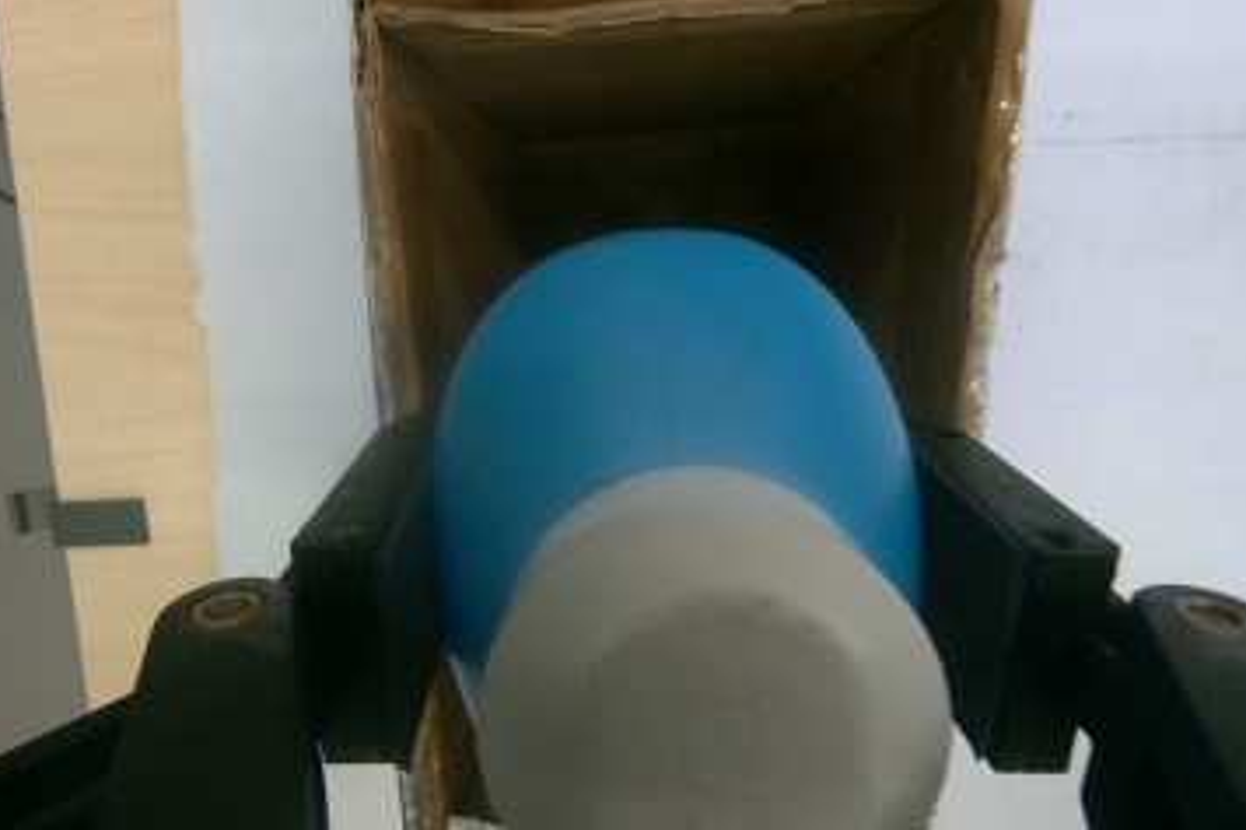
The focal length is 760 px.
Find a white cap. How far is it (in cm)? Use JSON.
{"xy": [715, 695], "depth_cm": 5.6}
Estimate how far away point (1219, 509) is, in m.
0.30
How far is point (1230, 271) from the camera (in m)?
0.29
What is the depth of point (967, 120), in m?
0.12
